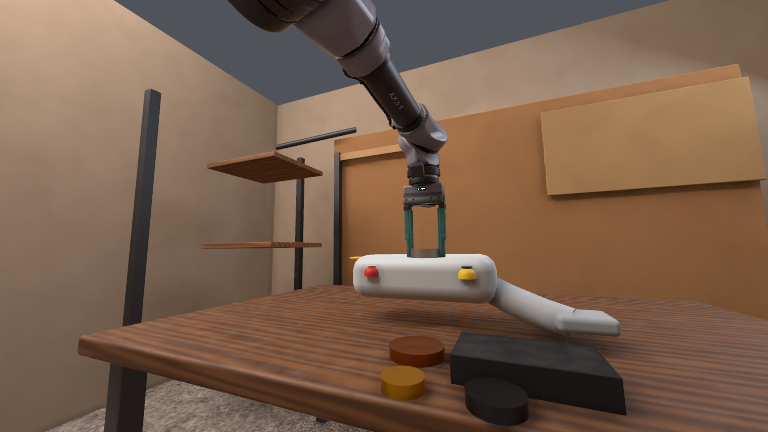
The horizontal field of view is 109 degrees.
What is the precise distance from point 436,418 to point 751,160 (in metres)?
2.14

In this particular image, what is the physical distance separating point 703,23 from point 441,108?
173.6 cm

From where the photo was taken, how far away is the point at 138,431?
73.5 cm

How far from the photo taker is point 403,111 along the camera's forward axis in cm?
48.8

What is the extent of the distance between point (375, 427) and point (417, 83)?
104.64 inches

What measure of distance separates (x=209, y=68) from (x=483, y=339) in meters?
3.00

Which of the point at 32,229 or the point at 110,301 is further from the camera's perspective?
the point at 110,301

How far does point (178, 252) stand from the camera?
6.916ft

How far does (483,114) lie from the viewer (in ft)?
6.45

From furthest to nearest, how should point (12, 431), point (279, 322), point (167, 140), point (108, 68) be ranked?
1. point (167, 140)
2. point (108, 68)
3. point (12, 431)
4. point (279, 322)

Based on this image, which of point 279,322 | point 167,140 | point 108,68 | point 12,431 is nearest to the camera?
point 279,322

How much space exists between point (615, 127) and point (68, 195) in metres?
3.21

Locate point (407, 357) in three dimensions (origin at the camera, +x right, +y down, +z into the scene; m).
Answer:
(0.043, 0.258, 0.502)

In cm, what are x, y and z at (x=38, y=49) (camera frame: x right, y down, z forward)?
(-189.5, -91.3, 150.8)

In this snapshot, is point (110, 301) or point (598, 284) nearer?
point (598, 284)

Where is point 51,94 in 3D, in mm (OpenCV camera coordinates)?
(-1867, -682, 1543)

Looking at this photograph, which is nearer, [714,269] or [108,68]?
[714,269]

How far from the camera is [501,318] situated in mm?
829

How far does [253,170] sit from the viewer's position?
1784 millimetres

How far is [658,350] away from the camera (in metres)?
0.56

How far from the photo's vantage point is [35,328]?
144.2 centimetres

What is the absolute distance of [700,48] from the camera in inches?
70.77

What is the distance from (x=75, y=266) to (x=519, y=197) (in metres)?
2.72
